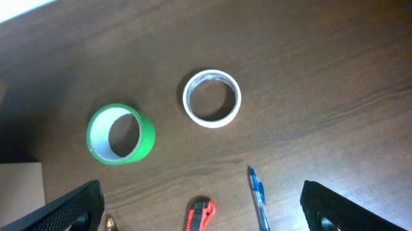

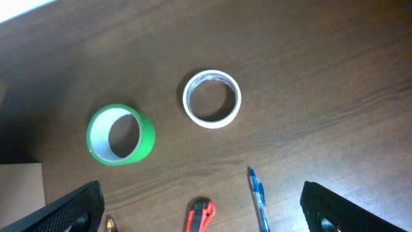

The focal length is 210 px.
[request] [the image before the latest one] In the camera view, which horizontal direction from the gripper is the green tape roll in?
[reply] left
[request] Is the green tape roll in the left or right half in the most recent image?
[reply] left
